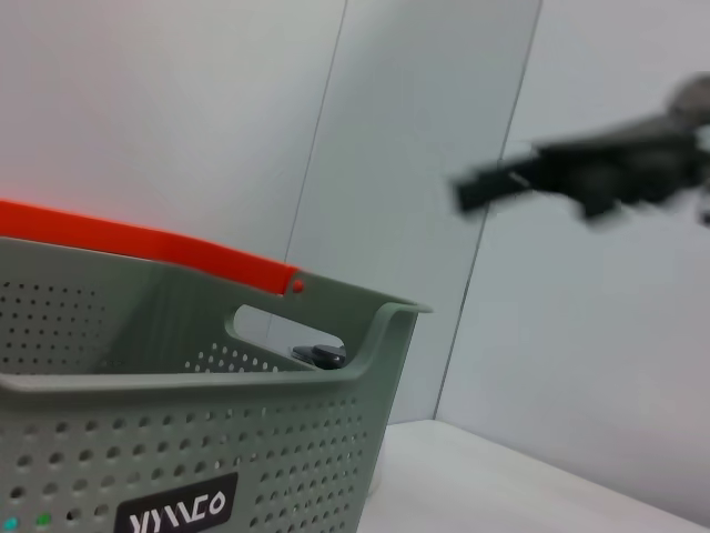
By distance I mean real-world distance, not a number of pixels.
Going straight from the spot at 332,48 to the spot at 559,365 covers 51.1 cm.
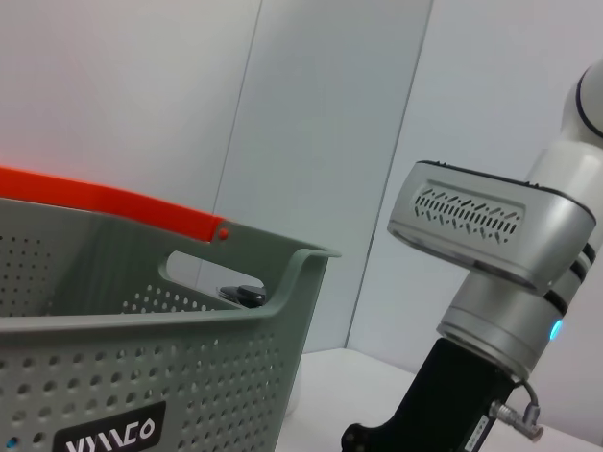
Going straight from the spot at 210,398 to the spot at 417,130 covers 72.0 cm.
